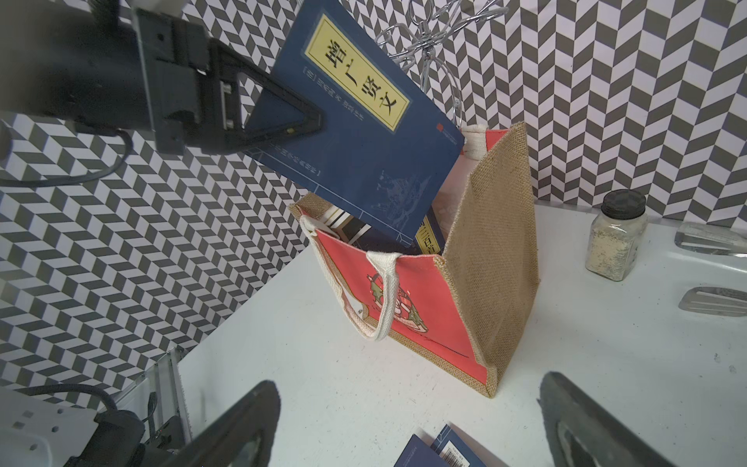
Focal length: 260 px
Operator: In gripper-forward terms, how far away is the tilted navy book at 363,133 from the tips?
Robot: 20.0 cm
Operator: what in-plane offset gets the end effector aligned with the tilted navy book at 363,133 in the wrist cam view
Robot: left: 2.5 cm, then up: 6.4 cm
